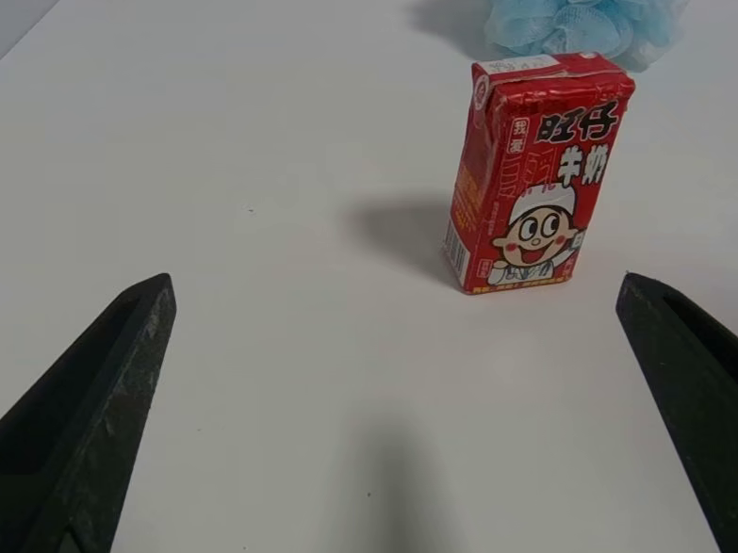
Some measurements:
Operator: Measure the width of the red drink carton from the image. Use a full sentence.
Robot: The real width of the red drink carton is roughly 5.0 cm.
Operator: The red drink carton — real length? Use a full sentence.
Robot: The physical length of the red drink carton comes to roughly 8.8 cm.
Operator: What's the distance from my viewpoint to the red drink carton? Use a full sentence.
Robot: The range from the camera to the red drink carton is 19.3 cm.
